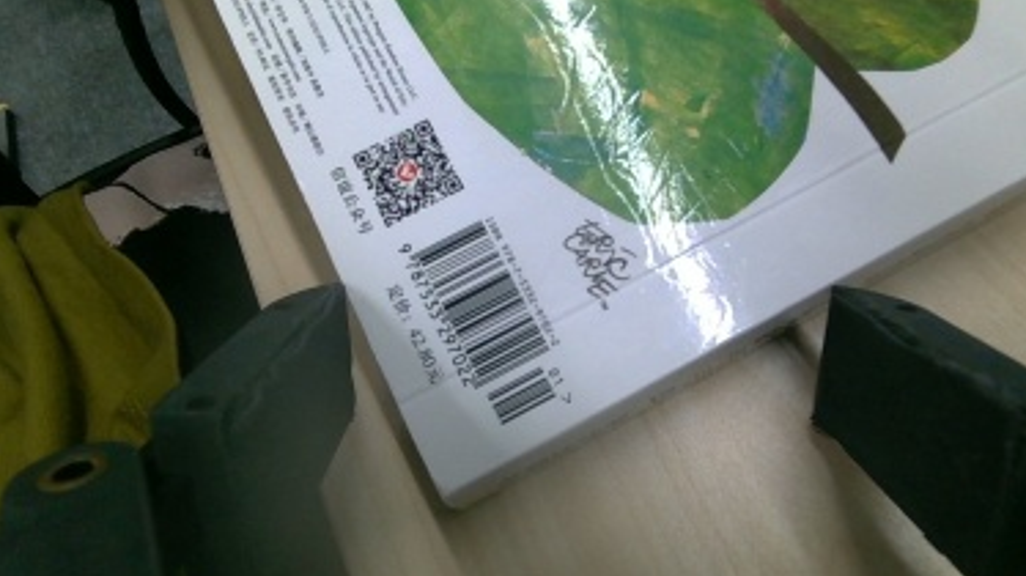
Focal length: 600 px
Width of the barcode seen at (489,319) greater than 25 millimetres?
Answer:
No
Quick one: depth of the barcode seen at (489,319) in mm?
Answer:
87
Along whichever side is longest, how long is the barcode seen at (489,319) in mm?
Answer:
22
